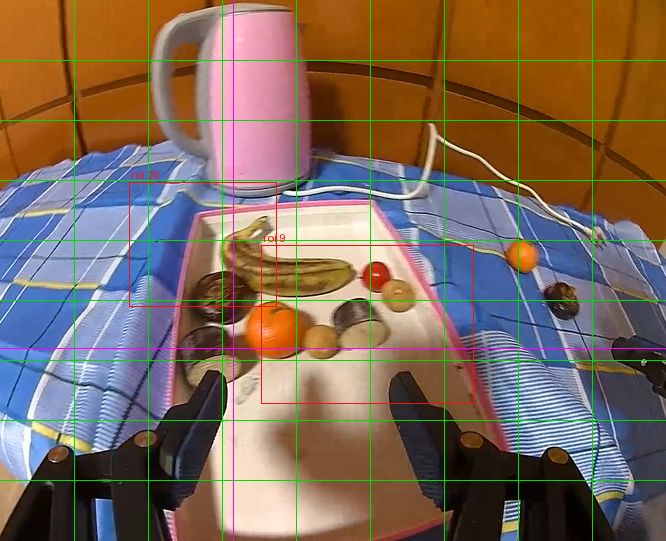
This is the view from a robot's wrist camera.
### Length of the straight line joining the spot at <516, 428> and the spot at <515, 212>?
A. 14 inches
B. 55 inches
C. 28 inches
A

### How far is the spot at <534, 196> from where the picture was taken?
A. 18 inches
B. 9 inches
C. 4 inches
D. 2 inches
A

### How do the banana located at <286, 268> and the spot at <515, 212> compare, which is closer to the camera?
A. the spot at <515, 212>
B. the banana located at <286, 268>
B

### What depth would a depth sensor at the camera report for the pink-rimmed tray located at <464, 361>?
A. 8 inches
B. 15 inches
A

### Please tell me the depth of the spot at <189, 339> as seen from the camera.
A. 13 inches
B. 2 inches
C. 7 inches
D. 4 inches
C

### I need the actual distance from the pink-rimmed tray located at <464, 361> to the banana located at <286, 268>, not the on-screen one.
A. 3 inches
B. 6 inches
B

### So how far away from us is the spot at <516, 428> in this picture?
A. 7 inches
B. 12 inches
A

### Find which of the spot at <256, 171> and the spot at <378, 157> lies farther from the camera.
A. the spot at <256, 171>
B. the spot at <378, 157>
B

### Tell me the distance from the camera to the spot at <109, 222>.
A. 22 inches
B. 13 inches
B

